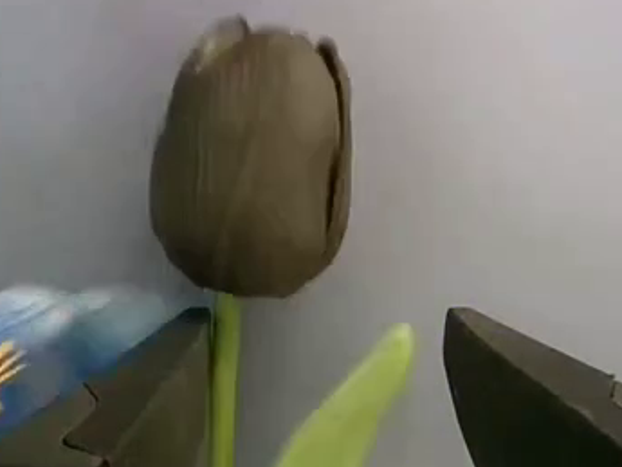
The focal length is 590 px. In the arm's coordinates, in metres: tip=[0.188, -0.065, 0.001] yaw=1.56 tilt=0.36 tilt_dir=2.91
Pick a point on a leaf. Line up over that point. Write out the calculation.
Leaf: pixel (334, 433)
Going straight down, the gripper lands at: (330, 321)
Offset right in the image ≈ 0.000 m
Offset up in the image ≈ -0.022 m
Image right, in the arm's axes = (cos(yaw), sin(yaw)) = (cos(1.56), sin(1.56)) = (0.011, 1.000)
Image up, in the arm's axes = (-sin(yaw), cos(yaw)) = (-1.000, 0.011)
Move = offset right · image right + offset up · image up = 0.000 · (0.011, 1.000) + (-0.022) · (-1.000, 0.011) = (0.022, 0.000) m
Goal = tip + move = (0.188, -0.065) + (0.022, 0.000) = (0.210, -0.065) m
Length of the move = √(0.022² + 0.000²) = 0.022 m
Lined up to begin with (within 0.02 m)? 0.022 ≥ 0.02, so no
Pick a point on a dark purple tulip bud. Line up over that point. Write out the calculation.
Dark purple tulip bud: pixel (251, 154)
Going straight down, the gripper lands at: (330, 321)
Offset right in the image ≈ -0.017 m
Offset up in the image ≈ 0.032 m
Image right, in the arm's axes = (cos(yaw), sin(yaw)) = (cos(1.56), sin(1.56)) = (0.011, 1.000)
Image up, in the arm's axes = (-sin(yaw), cos(yaw)) = (-1.000, 0.011)
Move = offset right · image right + offset up · image up = -0.017 · (0.011, 1.000) + 0.032 · (-1.000, 0.011) = (-0.032, -0.017) m
Goal = tip + move = (0.188, -0.065) + (-0.032, -0.017) = (0.156, -0.082) m
Length of the move = √((-0.032)² + (-0.017)²) = 0.036 m
Lined up to begin with (within 0.02 m)? 0.036 ≥ 0.02, so no
